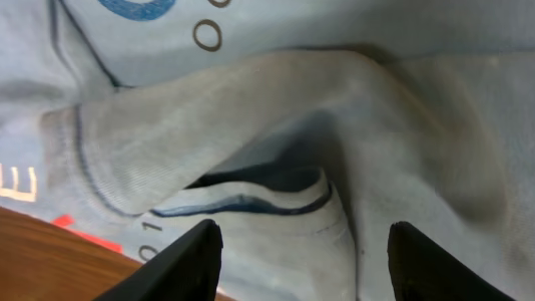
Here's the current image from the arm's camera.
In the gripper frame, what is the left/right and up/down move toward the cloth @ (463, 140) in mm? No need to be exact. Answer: 64mm right and 9mm up.
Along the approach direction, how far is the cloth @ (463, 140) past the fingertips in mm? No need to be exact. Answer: About 43mm.
